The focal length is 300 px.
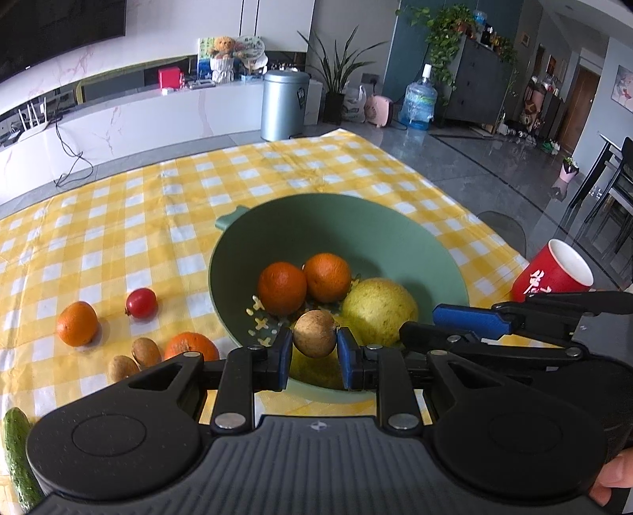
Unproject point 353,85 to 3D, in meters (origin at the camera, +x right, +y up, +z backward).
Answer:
(0.274, 1.362, -1.948)

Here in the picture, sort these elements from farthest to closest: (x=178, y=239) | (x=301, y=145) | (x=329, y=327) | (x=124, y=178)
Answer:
1. (x=301, y=145)
2. (x=124, y=178)
3. (x=178, y=239)
4. (x=329, y=327)

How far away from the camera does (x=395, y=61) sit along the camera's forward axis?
6.584 ft

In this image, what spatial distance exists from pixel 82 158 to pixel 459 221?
173.1 centimetres

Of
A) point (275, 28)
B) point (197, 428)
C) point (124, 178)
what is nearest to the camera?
point (197, 428)

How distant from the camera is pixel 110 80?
1141 millimetres

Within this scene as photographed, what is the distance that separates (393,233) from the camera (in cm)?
28.4

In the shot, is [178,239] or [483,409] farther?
[178,239]

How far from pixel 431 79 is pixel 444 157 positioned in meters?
0.872

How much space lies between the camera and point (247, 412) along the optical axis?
6.5cm

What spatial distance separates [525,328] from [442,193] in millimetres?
406

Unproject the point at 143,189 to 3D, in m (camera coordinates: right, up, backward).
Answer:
(-0.271, 0.117, -0.392)

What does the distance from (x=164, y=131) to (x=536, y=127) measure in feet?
16.303

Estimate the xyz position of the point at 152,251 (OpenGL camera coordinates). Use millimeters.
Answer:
(-192, 15, -305)

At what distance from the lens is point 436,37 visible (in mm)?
1840

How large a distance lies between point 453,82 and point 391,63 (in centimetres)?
58.8

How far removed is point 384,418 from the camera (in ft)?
0.202

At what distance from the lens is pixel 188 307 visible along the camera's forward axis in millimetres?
261

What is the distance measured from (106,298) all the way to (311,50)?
6.828 ft

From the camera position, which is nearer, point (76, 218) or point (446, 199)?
point (76, 218)

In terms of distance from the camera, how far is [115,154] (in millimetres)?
1255

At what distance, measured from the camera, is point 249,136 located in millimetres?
1585

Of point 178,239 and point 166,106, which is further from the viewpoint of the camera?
point 166,106
